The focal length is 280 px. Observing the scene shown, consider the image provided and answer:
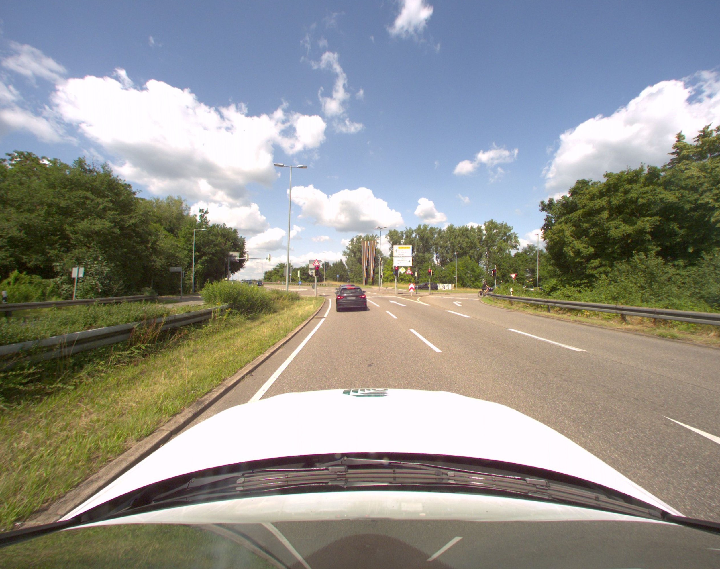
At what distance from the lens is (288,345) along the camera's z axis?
23.1 feet

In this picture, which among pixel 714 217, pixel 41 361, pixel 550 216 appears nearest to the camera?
pixel 41 361

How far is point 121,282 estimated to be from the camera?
20723 millimetres

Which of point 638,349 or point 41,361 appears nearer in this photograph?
point 41,361

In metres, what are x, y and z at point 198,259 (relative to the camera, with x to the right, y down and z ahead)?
(-23.12, -3.51, 40.02)

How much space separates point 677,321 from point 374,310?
11.3m

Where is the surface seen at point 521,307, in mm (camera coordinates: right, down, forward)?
(9197, 1325, 15808)

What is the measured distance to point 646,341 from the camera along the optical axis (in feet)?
24.6

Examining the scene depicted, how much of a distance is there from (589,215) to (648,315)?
57.7 ft

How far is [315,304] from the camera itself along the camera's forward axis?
18536 mm

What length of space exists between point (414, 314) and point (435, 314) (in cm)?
113

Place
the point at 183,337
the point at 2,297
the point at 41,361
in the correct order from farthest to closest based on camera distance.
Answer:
the point at 2,297 > the point at 183,337 > the point at 41,361

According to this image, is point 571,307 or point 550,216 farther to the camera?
point 550,216

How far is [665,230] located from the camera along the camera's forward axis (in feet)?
65.0

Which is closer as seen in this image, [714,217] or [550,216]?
[714,217]

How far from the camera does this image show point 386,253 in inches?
1316

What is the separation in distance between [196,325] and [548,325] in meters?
11.5

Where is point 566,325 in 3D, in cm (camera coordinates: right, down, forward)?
(763, 151, 1026)

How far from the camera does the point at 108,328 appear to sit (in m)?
4.54

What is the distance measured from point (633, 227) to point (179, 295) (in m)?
43.7

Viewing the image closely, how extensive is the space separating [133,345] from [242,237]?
6389 centimetres

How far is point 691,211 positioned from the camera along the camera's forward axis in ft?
66.6

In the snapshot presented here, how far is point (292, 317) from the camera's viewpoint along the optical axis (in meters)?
11.9
